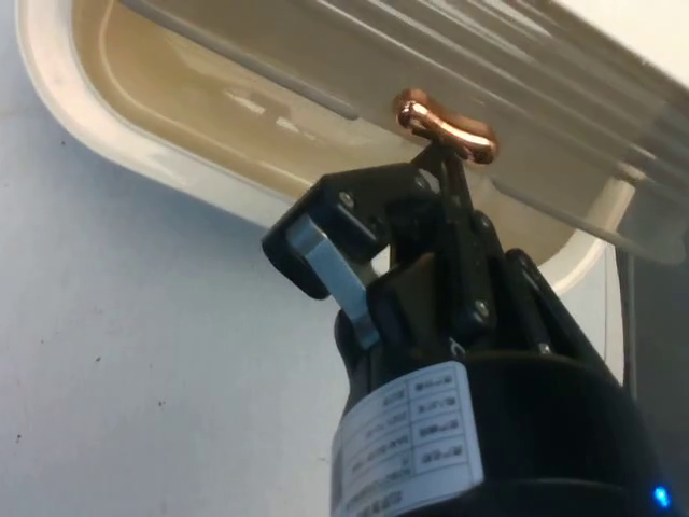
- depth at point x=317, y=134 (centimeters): 47.0
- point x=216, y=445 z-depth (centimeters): 52.0
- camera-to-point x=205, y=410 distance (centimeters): 51.0
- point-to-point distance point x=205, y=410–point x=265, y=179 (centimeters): 18.9
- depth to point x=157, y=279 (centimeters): 47.7
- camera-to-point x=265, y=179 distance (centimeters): 45.5
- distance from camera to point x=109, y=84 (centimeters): 41.3
